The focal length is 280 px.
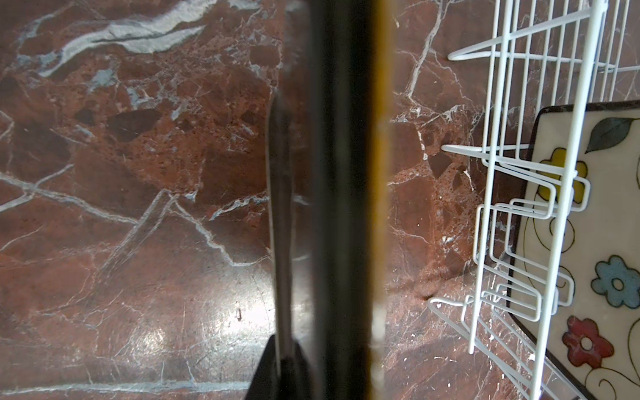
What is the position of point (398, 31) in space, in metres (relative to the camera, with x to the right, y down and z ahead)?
(0.063, -0.128, 0.228)

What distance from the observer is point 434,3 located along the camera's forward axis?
9.41 inches

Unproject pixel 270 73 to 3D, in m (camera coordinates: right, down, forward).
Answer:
(-0.034, -0.080, 0.188)

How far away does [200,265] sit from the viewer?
19.3 centimetres

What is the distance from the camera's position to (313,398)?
0.224ft

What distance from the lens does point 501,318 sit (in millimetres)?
387

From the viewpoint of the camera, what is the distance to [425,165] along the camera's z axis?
271 mm

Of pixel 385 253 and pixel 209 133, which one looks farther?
pixel 385 253

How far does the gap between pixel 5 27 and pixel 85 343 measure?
0.542 ft

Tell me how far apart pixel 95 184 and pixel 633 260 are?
1.178 ft

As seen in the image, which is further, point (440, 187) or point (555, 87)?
point (555, 87)

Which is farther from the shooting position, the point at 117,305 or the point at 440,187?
the point at 440,187

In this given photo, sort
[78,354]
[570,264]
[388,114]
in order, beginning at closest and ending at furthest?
[78,354] → [388,114] → [570,264]

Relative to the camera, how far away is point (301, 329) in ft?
0.64

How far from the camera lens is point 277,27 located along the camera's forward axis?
18.4 cm

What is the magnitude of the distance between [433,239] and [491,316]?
0.16 meters

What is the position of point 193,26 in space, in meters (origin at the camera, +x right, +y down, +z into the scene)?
(-0.075, -0.096, 0.162)

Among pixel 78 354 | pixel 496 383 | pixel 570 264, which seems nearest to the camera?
pixel 78 354

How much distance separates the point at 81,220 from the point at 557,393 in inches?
28.29

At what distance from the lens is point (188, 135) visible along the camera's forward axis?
17.3 centimetres

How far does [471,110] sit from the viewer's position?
0.28 m

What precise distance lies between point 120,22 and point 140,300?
0.15 metres

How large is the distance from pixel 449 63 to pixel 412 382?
313 mm
